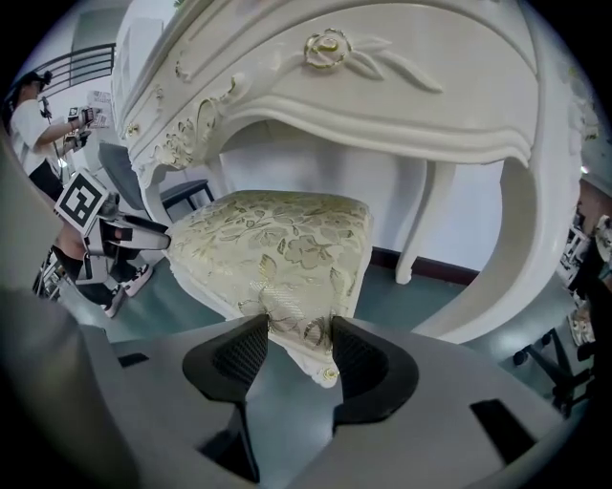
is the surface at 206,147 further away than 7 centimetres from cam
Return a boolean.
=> true
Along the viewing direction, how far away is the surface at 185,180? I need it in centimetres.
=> 80.2 centimetres
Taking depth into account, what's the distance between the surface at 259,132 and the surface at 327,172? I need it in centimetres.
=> 33.2 centimetres
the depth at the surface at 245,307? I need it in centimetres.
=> 11.2 centimetres
